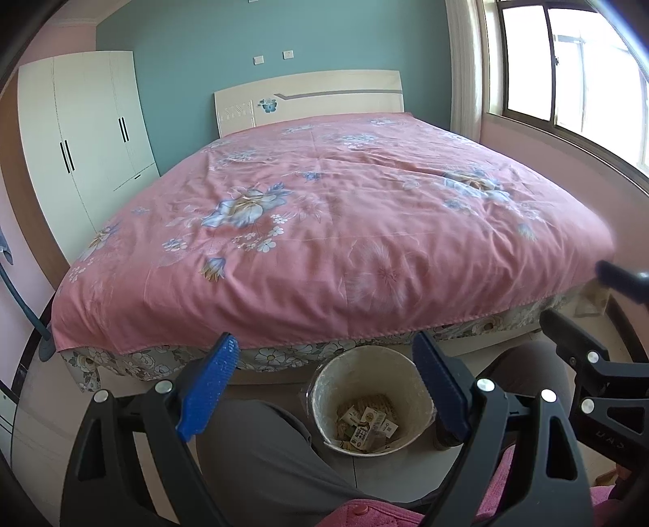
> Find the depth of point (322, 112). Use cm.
It's about 200.5 cm away.
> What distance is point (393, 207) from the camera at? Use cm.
I'd estimate 48.8 cm.
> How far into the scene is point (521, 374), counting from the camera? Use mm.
The depth is 271 mm.
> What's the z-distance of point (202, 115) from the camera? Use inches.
Roughly 76.3 in.
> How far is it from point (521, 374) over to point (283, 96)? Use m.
The distance is about 2.495 m.
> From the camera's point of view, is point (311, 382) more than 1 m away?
no
